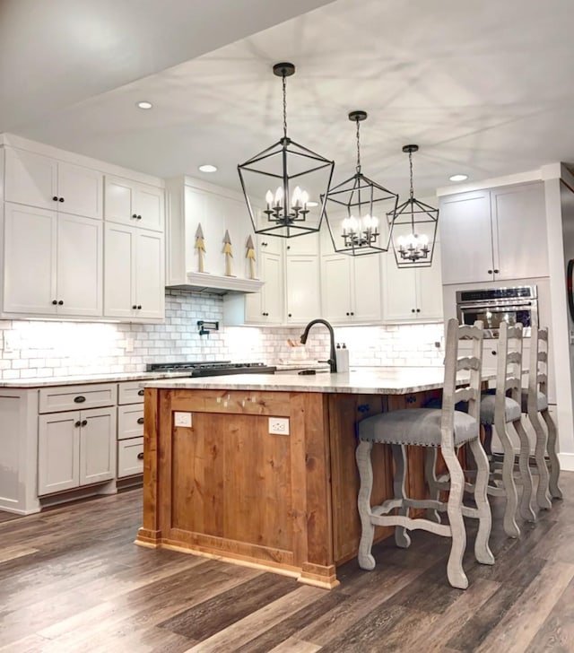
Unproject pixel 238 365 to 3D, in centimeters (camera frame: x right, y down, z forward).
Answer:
(-49, 39, 591)

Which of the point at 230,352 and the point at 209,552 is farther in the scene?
the point at 230,352

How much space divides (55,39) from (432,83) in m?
2.10

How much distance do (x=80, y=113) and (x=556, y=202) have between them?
394 centimetres

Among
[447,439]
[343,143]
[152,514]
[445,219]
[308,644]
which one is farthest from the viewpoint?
[445,219]

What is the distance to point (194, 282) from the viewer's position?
210 inches

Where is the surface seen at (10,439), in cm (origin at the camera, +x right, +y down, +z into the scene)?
(-187, 77, 400)

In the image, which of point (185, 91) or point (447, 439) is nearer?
point (447, 439)

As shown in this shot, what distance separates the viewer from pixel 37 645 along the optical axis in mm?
2039

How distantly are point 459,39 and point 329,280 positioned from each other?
3803 millimetres

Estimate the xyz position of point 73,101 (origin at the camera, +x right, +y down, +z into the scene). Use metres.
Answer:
(-1.13, -1.19, 3.12)

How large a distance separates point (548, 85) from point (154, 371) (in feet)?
12.2

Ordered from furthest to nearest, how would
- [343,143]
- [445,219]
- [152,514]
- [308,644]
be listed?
[445,219] > [343,143] > [152,514] > [308,644]

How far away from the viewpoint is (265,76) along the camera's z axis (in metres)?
3.39

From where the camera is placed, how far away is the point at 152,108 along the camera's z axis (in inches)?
149

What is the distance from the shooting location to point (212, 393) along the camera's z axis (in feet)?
9.71

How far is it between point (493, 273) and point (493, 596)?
3622 millimetres

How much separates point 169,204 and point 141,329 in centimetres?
117

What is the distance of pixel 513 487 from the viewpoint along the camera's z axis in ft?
10.4

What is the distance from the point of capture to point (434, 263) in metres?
6.02

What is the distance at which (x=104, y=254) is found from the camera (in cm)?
482

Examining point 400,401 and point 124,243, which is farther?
point 124,243

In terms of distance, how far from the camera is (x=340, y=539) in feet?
8.95
